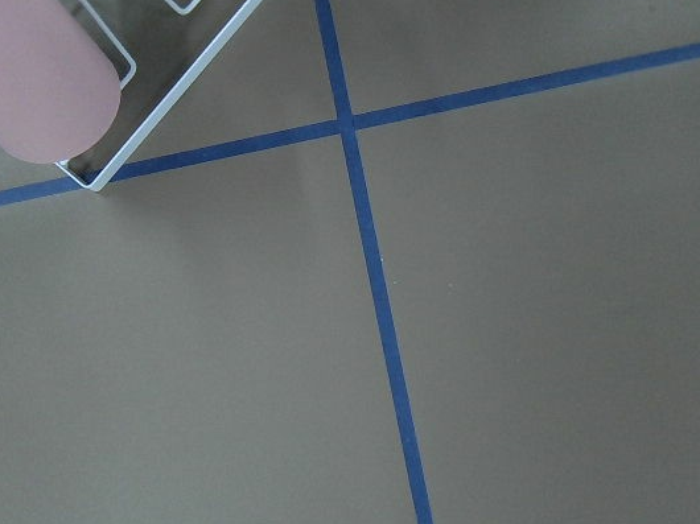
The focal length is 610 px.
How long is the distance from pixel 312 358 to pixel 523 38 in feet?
0.812

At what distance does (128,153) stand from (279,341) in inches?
6.23

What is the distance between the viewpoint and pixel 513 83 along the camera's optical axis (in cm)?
40.1

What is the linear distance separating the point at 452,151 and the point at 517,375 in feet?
0.492

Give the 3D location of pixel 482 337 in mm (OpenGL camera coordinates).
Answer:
(85, -48, -395)

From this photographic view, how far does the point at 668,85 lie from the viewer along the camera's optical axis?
0.399 meters

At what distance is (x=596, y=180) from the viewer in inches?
15.66

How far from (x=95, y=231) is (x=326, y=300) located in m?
0.160

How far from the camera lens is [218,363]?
0.397m

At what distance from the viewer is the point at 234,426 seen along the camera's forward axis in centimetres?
39.5

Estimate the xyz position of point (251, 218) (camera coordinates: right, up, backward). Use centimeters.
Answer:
(-6.5, 2.9, -40.1)

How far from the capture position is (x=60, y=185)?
0.404 metres

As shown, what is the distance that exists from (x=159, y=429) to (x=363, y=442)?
0.134 metres

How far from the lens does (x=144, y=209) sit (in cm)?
40.3

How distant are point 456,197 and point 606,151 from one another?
0.100 meters

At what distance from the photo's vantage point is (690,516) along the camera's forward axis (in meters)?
0.388

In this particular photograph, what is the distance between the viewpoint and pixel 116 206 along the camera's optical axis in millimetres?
403

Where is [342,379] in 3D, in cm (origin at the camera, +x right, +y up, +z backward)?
(-0.5, -7.6, -39.5)
